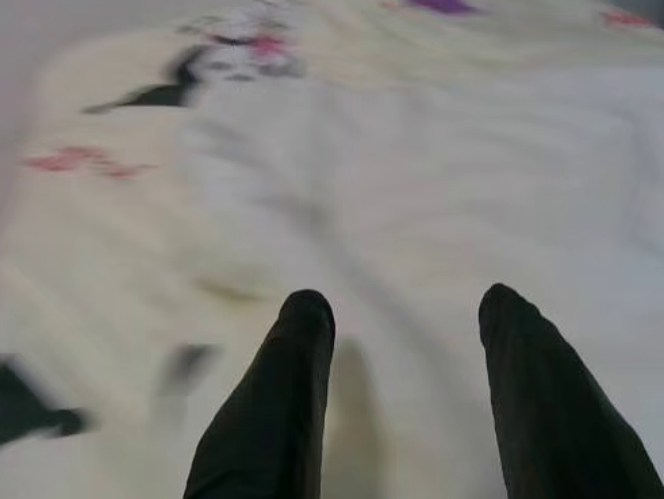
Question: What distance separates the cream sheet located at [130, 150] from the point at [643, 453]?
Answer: 48.1 centimetres

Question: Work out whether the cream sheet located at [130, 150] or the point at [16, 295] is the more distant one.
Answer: the cream sheet located at [130, 150]

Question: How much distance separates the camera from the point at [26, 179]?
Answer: 49.0 centimetres

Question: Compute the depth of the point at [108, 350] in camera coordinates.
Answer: 30.2 centimetres

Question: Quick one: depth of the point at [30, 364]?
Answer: 30.7 centimetres

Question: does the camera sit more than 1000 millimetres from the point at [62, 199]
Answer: no

